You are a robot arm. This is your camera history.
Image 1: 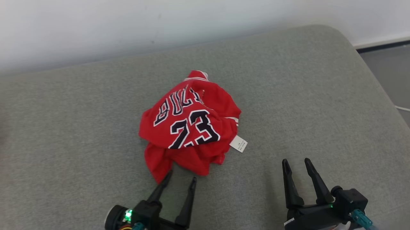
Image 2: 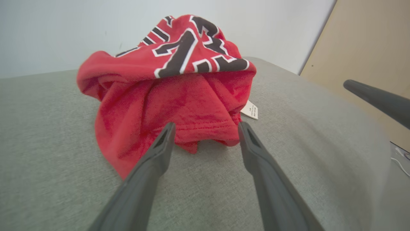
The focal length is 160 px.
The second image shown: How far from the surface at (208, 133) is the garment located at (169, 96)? 4.8 cm
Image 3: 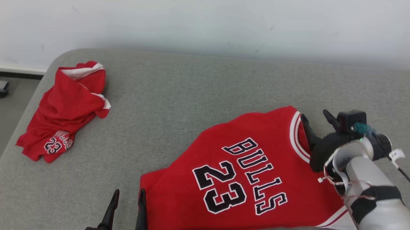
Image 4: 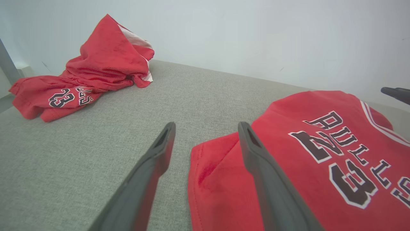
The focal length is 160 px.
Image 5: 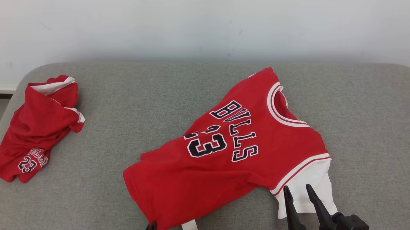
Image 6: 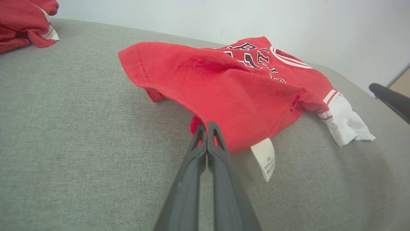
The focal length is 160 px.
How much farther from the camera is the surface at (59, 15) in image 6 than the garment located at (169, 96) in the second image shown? 32.0 cm
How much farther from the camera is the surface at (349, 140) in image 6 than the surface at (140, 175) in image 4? 16.4 cm
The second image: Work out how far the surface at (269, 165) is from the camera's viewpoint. 7.2 cm
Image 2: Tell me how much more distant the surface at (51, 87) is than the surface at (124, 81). 8.9 cm
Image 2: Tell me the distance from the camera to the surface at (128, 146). 12.8 cm
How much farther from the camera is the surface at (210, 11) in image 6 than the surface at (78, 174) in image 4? 37.7 cm
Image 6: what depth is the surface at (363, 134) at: 26.3 cm
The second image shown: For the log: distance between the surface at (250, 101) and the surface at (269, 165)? 22.8 cm
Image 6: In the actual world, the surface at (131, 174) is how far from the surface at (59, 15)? 64.0 cm
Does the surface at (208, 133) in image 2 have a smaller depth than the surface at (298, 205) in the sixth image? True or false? true
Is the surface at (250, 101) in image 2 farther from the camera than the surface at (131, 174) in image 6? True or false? true
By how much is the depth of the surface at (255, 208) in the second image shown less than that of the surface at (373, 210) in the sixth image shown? 4.0 cm
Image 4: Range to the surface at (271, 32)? 53.8 cm
